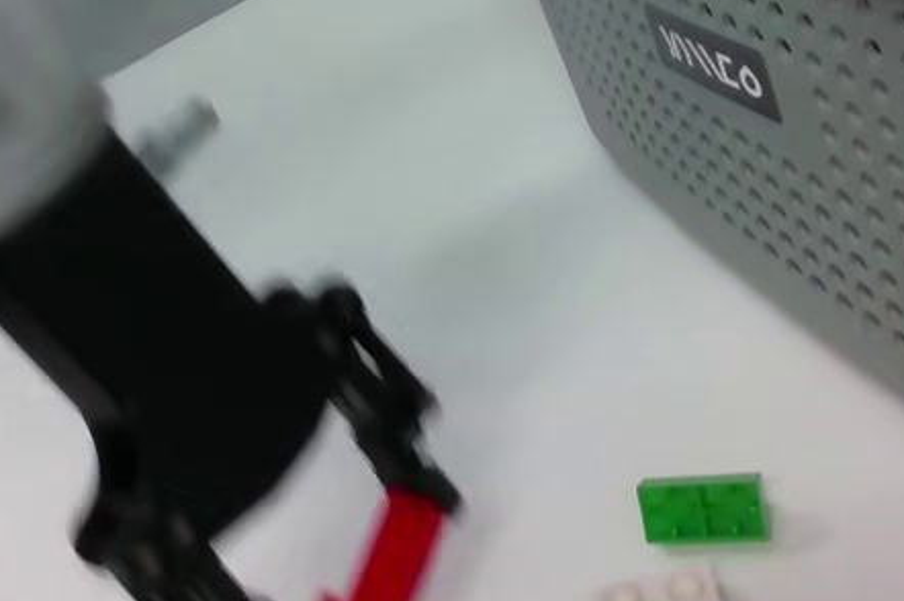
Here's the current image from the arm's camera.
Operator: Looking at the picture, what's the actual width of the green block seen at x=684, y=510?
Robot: 1.7cm
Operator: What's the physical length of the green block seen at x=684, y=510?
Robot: 3.2cm
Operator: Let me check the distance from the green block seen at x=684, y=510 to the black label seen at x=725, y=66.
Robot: 12.1cm
